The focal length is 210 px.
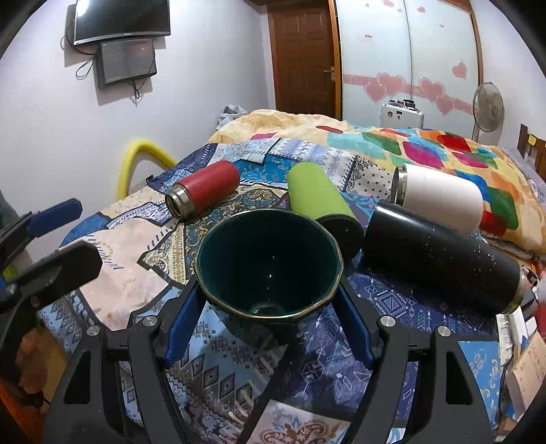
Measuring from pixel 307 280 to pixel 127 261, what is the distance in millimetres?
236

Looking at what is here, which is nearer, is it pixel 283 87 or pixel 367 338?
pixel 367 338

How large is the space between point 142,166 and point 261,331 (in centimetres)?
142.0

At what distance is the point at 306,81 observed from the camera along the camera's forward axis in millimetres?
2191

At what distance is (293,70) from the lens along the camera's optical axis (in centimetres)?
215.8

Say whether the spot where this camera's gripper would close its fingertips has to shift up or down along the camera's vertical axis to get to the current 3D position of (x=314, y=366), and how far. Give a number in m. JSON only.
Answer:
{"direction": "down", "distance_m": 0.065}

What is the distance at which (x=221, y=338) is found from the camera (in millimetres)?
152

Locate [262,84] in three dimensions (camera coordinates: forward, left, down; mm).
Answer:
(2276, 62, -1831)

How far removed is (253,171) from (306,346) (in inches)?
19.90

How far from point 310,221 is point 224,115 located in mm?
1881

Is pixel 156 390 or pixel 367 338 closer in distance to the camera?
pixel 156 390

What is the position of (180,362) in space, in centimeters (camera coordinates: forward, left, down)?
(13.3, 6.9, 10.9)

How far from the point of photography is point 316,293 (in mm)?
116

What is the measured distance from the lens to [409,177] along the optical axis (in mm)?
210

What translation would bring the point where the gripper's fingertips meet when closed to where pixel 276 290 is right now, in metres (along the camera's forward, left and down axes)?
(0.022, -0.006, 0.011)

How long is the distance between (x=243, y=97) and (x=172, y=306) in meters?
2.416

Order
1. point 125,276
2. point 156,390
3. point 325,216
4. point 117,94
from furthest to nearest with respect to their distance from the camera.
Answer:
point 117,94 > point 125,276 > point 325,216 > point 156,390

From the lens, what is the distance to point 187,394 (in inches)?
4.62

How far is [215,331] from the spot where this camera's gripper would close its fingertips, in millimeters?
72

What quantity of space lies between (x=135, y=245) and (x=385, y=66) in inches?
87.80

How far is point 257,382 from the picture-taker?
0.120 m

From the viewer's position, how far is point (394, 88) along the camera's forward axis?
138.5 cm

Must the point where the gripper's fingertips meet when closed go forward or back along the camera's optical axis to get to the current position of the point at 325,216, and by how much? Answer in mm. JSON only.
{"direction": "forward", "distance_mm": 45}

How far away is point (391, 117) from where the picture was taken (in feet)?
4.260

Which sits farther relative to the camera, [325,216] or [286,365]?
[325,216]

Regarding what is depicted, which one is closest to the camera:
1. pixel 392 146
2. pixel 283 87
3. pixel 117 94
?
pixel 392 146

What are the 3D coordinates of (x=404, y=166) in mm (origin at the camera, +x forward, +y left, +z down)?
(227, -181, -79)
